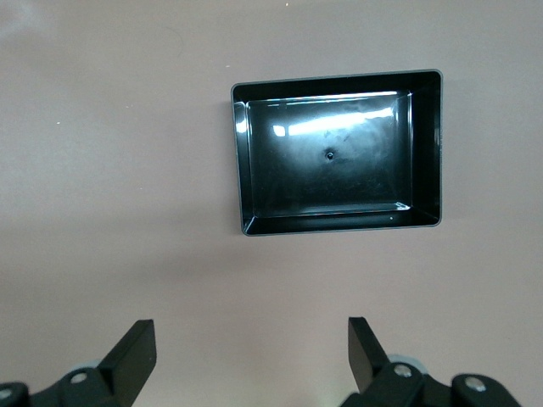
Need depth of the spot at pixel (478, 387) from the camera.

3.6 inches

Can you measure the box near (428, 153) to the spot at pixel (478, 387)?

20.6 inches

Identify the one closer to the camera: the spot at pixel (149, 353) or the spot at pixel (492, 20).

the spot at pixel (149, 353)

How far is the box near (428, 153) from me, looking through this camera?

21.8 inches

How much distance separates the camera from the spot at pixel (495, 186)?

23.9 inches

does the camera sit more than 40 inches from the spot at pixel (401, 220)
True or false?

false

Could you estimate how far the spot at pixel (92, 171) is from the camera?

25.1 inches

